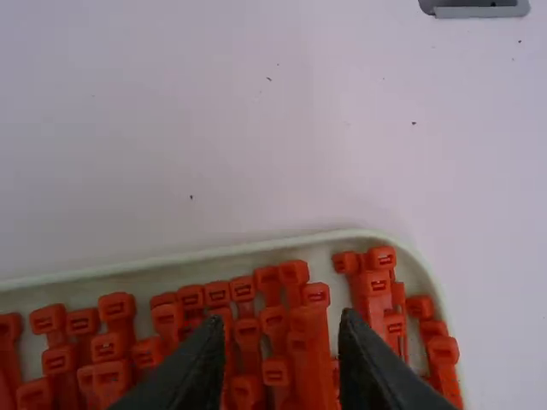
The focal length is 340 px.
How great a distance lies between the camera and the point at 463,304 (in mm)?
146

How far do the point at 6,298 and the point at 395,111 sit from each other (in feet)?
0.56

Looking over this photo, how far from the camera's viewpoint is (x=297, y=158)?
0.478 ft

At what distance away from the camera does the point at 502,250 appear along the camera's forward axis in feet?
0.51

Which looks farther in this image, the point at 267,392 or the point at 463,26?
the point at 463,26

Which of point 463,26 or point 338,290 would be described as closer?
point 338,290

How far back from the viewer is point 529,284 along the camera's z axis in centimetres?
15.3

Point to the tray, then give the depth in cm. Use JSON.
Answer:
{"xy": [214, 254], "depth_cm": 12.2}

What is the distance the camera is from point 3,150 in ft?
0.41

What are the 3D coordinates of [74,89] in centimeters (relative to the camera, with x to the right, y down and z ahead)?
(-8.4, -4.9, 13.5)

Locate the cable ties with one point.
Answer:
(281, 275)

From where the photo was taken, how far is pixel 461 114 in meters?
0.17

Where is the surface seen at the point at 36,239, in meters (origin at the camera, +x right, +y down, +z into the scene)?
(-0.090, 0.012, 0.122)

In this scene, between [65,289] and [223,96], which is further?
[223,96]

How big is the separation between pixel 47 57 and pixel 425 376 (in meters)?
0.20

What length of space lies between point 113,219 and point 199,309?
1.91 inches

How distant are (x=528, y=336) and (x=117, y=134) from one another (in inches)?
7.81

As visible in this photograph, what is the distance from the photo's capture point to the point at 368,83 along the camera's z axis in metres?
0.16

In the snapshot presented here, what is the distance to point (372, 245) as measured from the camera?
0.13 m
